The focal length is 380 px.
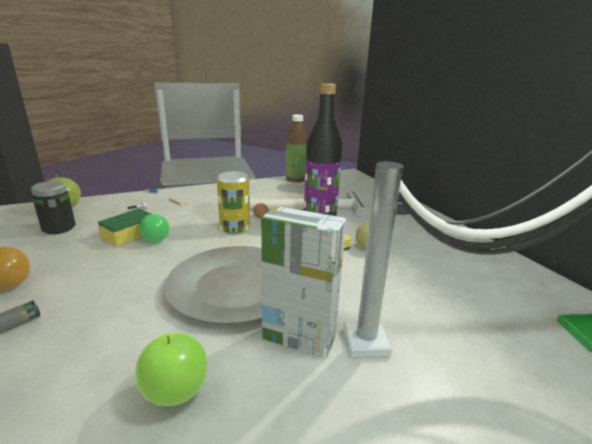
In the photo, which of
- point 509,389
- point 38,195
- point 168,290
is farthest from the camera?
point 38,195

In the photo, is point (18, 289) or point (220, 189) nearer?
point (18, 289)

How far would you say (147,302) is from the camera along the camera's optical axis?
22.92 inches

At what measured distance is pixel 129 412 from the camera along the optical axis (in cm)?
40.7

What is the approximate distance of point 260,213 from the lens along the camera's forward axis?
85.9cm

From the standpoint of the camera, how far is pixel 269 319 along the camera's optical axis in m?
0.495

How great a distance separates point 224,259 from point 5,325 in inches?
12.79

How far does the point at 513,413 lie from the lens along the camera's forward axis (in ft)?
1.375

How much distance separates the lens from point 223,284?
0.624 meters

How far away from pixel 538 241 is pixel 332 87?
455 mm

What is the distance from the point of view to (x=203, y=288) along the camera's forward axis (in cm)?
61.3

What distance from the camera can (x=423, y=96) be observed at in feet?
3.148

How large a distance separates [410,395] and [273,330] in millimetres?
184

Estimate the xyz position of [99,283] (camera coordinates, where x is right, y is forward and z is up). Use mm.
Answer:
(-325, 623, -102)

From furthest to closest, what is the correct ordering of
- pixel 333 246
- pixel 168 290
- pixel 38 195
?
pixel 38 195 > pixel 168 290 > pixel 333 246

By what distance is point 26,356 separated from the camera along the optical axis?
47.4 centimetres

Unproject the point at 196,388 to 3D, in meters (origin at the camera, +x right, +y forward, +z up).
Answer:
(-0.106, 0.403, -0.178)

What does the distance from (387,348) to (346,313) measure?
9.8cm

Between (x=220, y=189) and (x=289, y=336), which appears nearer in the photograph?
(x=289, y=336)

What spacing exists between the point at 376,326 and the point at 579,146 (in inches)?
19.14

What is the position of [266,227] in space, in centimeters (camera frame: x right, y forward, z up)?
(-3.4, 44.0, -0.6)

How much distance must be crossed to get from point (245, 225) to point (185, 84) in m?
1.376
